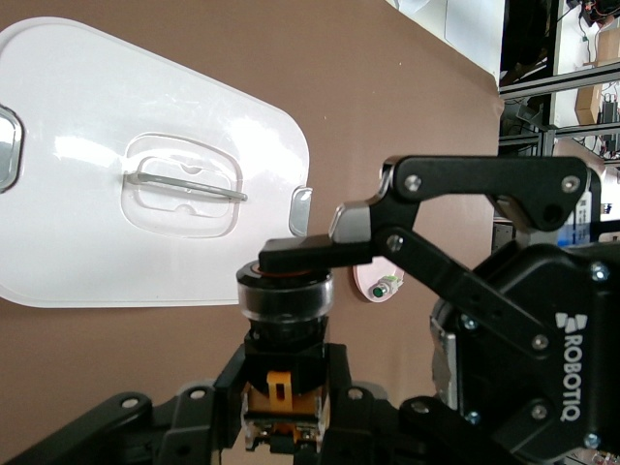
Relative to the camera, the spot at pixel 483,284 sits at a depth of 125 mm.
The nearer to the camera, of the white box @ 98,116 and the spot at pixel 293,296, is the spot at pixel 293,296.
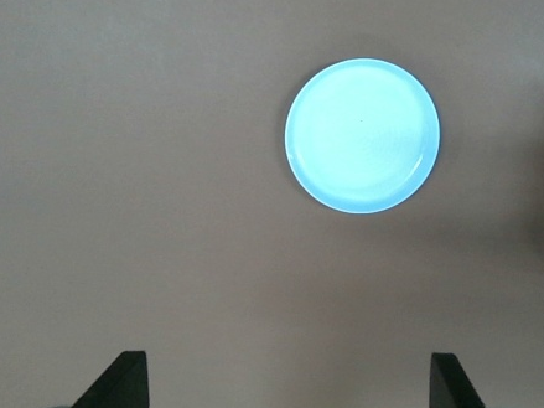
Relative to the camera, the spot at pixel 377,165 sits at a depth of 586 mm.
